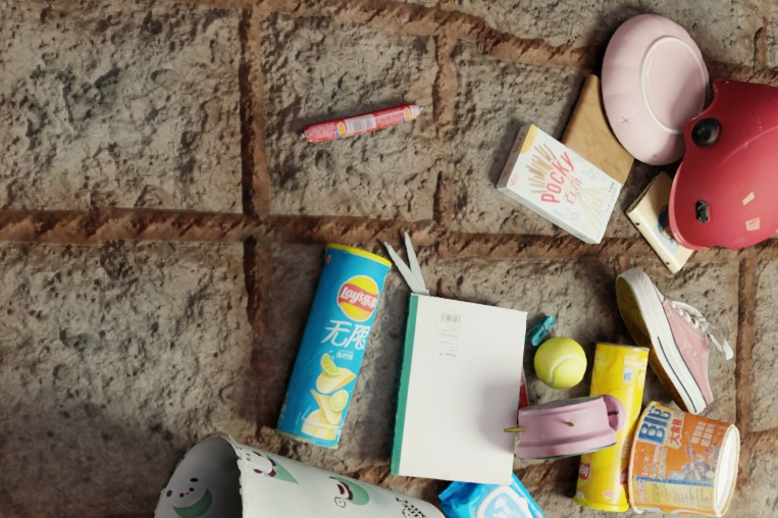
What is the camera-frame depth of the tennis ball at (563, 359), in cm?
116.3
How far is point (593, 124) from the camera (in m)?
1.184
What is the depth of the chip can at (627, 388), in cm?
121.2
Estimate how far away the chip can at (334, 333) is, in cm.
100.3
